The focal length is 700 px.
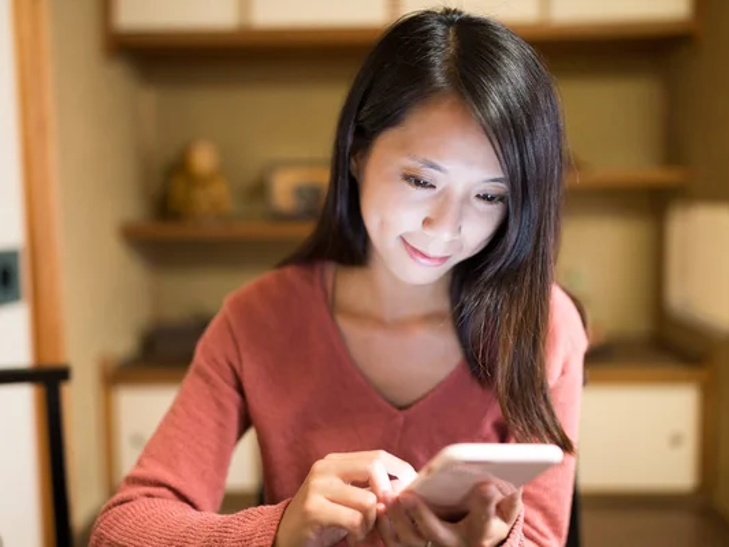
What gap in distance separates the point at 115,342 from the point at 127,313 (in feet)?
0.50

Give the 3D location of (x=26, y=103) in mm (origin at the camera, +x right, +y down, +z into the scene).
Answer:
(-753, -380, 1589)

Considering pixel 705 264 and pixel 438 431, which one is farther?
pixel 705 264

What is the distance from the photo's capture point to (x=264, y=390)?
95 cm

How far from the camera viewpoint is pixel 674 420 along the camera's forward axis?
2234 millimetres

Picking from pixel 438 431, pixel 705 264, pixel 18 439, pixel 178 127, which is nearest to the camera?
pixel 438 431

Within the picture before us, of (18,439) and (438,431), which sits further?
(18,439)

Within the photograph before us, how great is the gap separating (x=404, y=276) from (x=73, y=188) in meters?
1.42

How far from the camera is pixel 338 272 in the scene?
1.03m

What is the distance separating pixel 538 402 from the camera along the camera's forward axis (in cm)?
87

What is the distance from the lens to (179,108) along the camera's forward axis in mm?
2670

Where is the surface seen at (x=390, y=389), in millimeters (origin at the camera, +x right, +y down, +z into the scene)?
(35, 156, 952)

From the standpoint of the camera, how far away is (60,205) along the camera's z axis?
188 cm

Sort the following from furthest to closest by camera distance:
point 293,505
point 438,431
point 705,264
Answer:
1. point 705,264
2. point 438,431
3. point 293,505

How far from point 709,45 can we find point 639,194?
1.96ft

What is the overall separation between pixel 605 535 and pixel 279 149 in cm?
173

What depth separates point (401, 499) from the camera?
66 centimetres

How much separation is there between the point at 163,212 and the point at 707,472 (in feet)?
6.95

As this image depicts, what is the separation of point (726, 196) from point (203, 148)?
173cm

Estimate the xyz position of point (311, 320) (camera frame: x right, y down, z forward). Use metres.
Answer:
(-0.07, 0.07, 0.97)

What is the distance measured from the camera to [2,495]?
59.0 inches

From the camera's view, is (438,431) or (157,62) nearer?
(438,431)

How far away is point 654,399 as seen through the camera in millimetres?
2228
